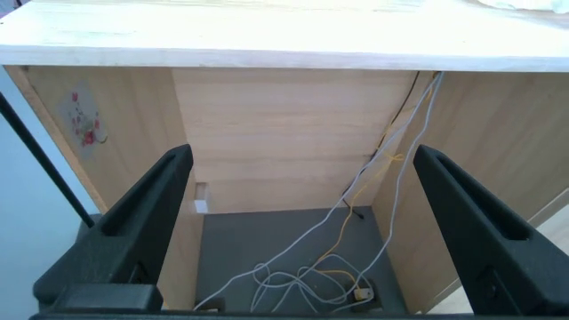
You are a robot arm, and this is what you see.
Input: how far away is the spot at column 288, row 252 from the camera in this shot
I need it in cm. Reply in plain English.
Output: In this image, the depth of the spot at column 288, row 252 is roughly 115.7 centimetres.
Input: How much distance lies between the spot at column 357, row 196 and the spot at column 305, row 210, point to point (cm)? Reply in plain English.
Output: Between the spot at column 357, row 196 and the spot at column 305, row 210, the distance is 22.8 centimetres.
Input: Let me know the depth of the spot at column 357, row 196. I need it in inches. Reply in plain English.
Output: From the lens, the spot at column 357, row 196 is about 49.6 inches away.
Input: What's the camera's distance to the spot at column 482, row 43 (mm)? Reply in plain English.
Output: The spot at column 482, row 43 has a depth from the camera of 291 millimetres.
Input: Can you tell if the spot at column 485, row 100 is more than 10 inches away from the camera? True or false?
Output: True.
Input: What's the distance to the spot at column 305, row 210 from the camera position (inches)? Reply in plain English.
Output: Measured from the camera, the spot at column 305, row 210 is 50.6 inches away.
